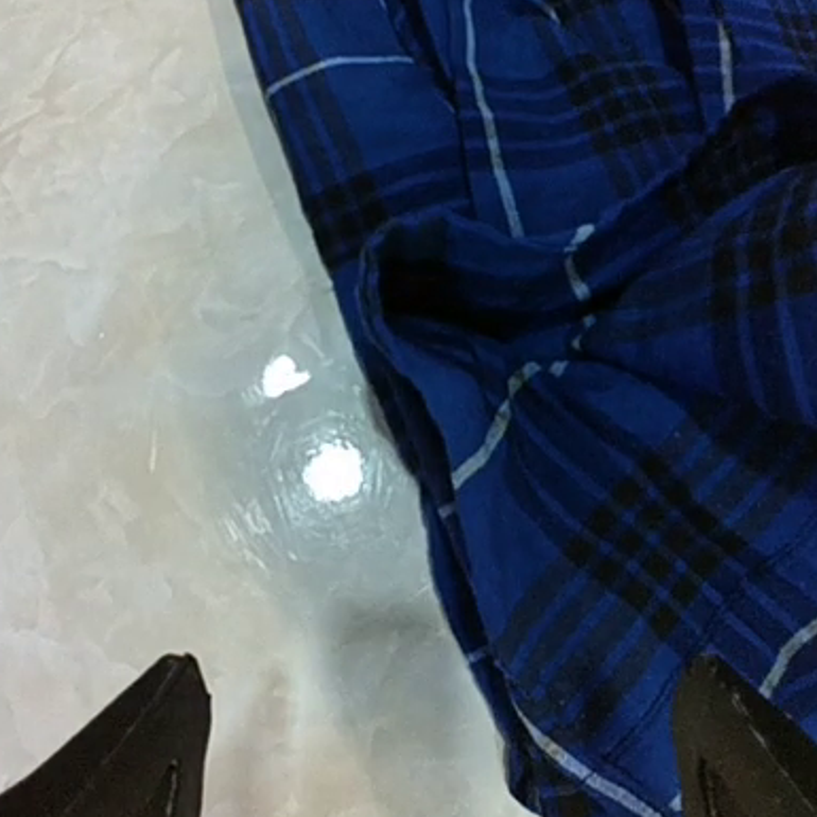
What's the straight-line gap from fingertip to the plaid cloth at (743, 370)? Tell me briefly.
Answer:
From the end effector fingertips to the plaid cloth at (743, 370) it is 10.3 cm.
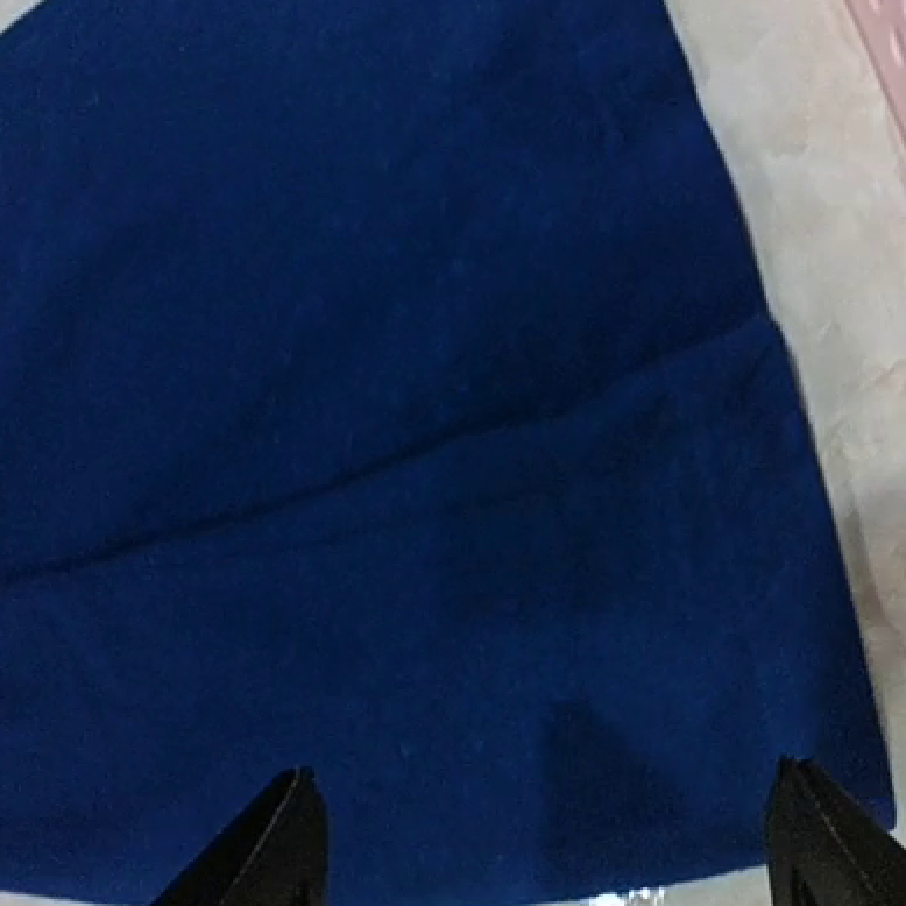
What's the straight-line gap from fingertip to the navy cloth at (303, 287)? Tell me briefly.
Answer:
From the end effector fingertips to the navy cloth at (303, 287) it is 14.3 cm.
